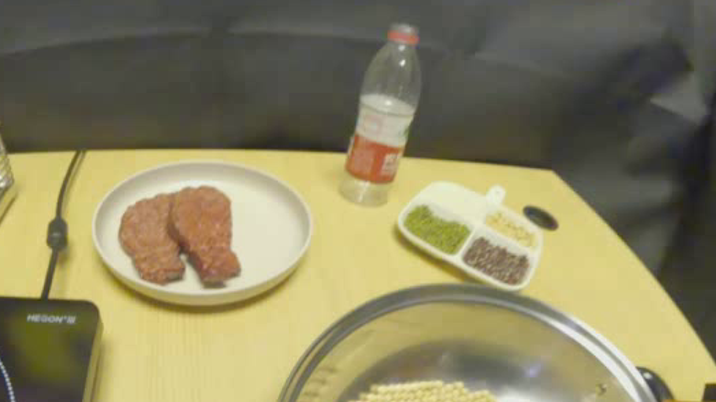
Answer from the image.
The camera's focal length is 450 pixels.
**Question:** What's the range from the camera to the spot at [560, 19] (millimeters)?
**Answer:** Around 596 mm.

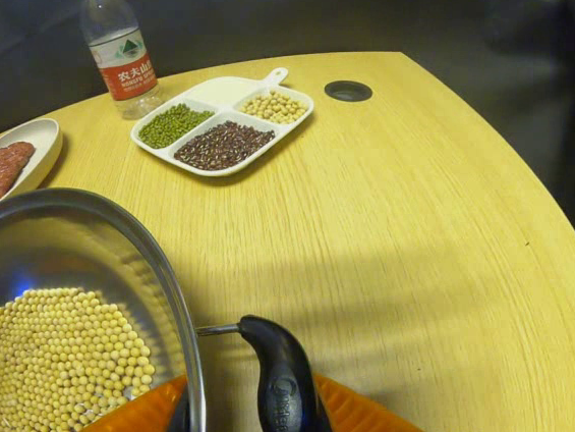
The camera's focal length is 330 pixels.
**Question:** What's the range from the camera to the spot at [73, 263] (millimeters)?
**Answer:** Around 190 mm.

